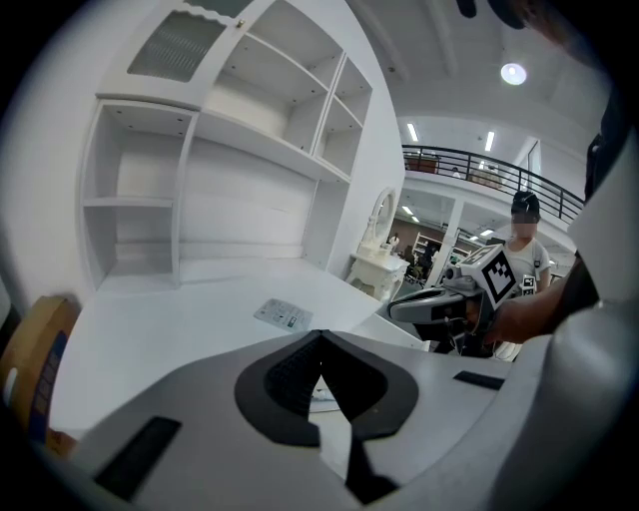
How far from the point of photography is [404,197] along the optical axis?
4.244 metres

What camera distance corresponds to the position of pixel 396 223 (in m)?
5.287

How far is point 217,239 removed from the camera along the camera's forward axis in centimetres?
61.0

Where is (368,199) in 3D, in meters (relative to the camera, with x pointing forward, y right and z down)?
(1.422, 0.511, -0.588)

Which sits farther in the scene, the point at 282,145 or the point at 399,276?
the point at 399,276

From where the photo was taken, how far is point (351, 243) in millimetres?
1492

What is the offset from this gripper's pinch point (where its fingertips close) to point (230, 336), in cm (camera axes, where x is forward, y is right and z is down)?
(18.1, -20.7, 12.7)

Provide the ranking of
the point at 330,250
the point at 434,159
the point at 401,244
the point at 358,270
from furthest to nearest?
the point at 401,244 → the point at 434,159 → the point at 358,270 → the point at 330,250

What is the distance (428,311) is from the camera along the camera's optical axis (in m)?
0.169

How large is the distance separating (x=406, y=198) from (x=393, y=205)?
3.208 meters

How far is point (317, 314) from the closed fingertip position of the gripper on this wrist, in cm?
38.2

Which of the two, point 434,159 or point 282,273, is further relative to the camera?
point 434,159

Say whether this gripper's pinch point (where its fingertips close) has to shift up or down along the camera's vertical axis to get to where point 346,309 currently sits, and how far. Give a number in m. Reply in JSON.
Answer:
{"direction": "down", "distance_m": 0.142}

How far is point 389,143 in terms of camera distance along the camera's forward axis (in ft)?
4.396

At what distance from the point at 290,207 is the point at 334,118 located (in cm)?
54.1

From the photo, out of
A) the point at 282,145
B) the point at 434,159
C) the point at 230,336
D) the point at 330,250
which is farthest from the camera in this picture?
the point at 434,159

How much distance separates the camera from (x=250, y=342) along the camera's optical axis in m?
0.296

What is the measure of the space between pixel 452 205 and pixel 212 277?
193.33 inches

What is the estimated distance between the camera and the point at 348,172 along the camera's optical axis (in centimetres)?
72.5

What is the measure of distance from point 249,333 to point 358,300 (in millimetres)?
464

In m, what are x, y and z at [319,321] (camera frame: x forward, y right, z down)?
(0.437, 0.006, 0.196)

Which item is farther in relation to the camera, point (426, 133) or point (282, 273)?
point (426, 133)

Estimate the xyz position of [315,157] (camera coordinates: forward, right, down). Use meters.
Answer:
(0.534, -0.012, -0.398)

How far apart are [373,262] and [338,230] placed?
769mm

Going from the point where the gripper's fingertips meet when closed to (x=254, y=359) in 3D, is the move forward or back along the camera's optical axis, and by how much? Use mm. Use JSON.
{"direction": "back", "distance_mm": 48}

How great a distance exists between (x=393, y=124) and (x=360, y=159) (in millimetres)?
891

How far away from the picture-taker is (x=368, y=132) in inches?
40.72
